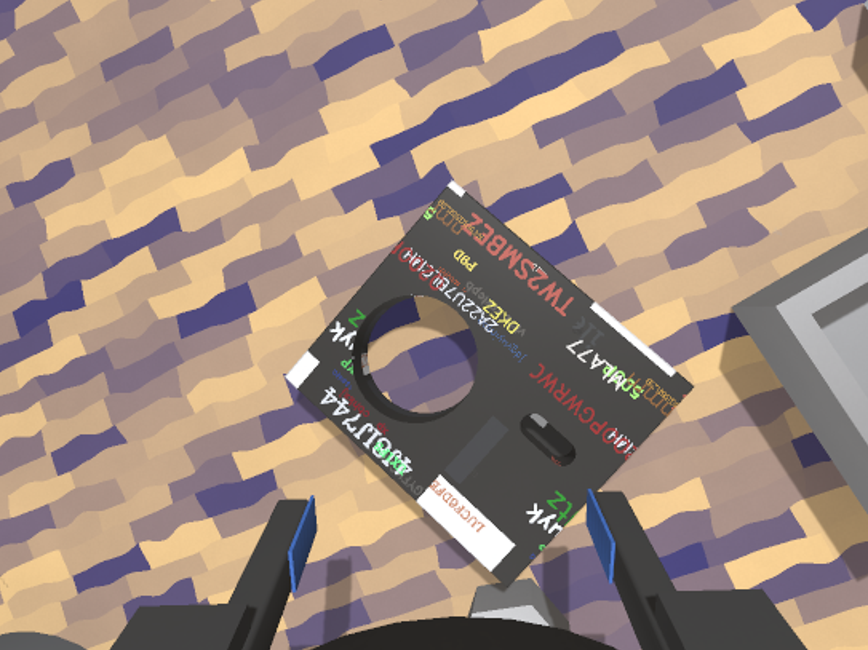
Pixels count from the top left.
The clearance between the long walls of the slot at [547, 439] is 0.8 cm.
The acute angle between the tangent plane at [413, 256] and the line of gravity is 90°.
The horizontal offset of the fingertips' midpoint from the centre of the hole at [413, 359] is 3.6 cm.
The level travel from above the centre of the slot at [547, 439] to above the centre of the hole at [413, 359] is 4.8 cm.
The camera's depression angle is 80°.
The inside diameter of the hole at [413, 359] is 4.0 cm.
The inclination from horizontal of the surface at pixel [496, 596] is 90°.
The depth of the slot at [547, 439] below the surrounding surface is 1.1 cm.
